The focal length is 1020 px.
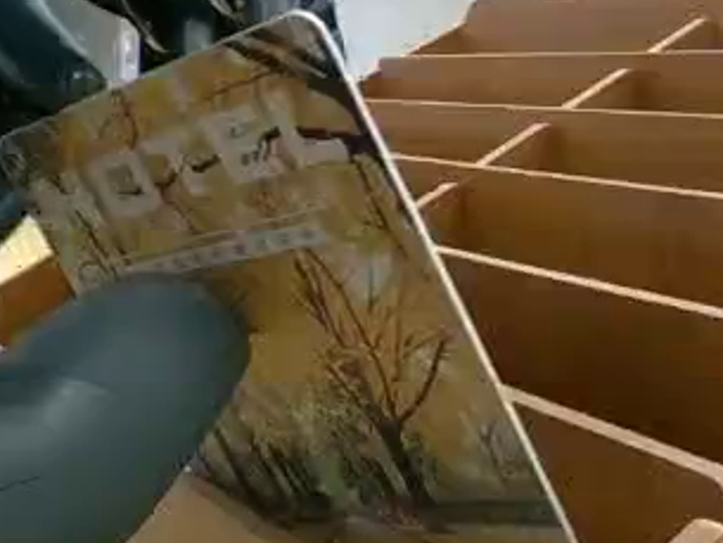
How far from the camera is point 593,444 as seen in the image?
125mm

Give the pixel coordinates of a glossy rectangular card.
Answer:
(318,323)

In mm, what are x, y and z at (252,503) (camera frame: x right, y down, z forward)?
(-15, 31, 138)

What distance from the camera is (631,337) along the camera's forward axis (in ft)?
0.486

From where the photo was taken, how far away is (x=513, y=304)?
0.166 meters

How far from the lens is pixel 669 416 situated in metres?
0.146

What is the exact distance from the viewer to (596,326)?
15.3cm

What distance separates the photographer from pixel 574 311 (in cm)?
15.6

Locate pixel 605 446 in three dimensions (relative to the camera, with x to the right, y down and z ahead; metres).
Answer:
(0.027, 0.020, 0.123)

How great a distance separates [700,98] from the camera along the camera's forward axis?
0.210 m

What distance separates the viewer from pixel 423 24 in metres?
0.652
